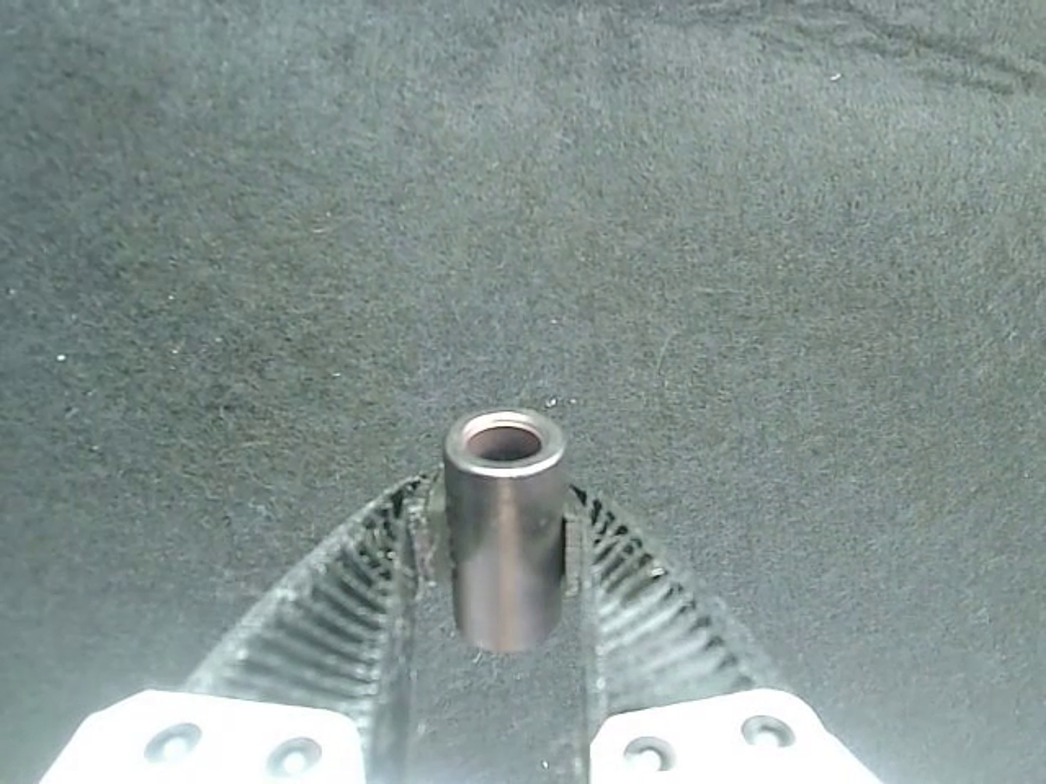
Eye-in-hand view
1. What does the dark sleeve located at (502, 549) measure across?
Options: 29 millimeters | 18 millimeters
18 millimeters
